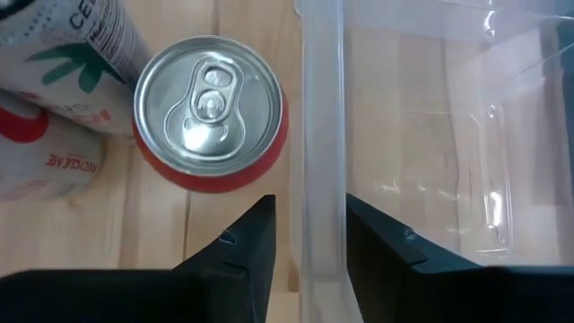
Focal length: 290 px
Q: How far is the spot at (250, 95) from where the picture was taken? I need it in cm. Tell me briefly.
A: In this image, the depth of the spot at (250, 95) is roughly 11.2 centimeters.
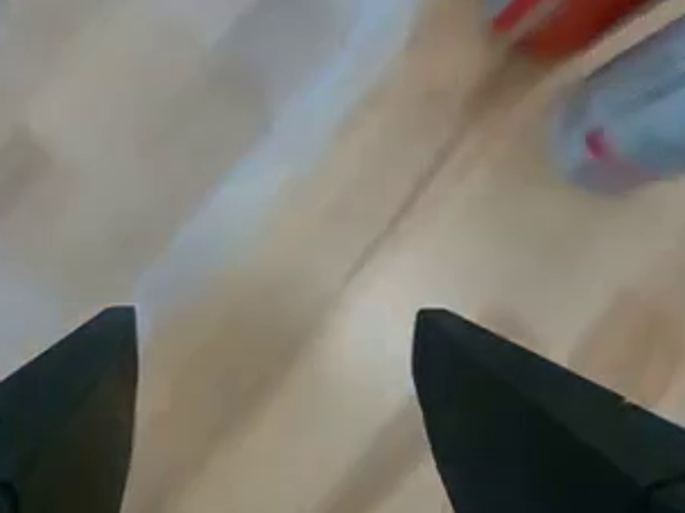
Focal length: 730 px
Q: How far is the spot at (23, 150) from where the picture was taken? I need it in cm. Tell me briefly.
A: In this image, the depth of the spot at (23, 150) is roughly 32.2 centimeters.
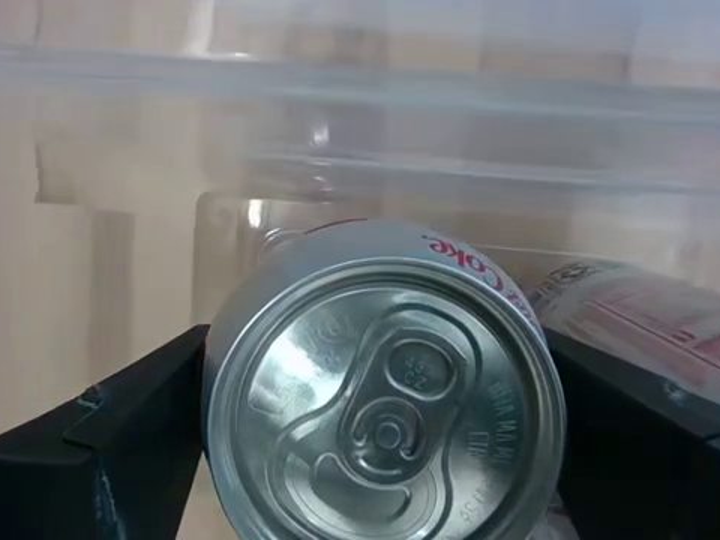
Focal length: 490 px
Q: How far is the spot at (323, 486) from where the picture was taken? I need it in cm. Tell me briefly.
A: In this image, the depth of the spot at (323, 486) is roughly 8.2 centimeters.
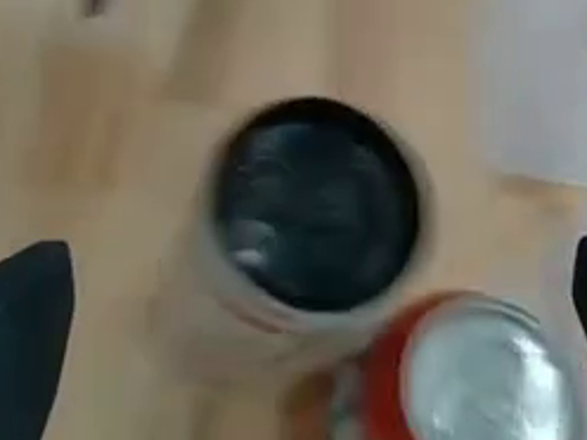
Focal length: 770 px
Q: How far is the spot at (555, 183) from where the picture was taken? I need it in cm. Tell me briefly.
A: In this image, the depth of the spot at (555, 183) is roughly 39.0 centimeters.
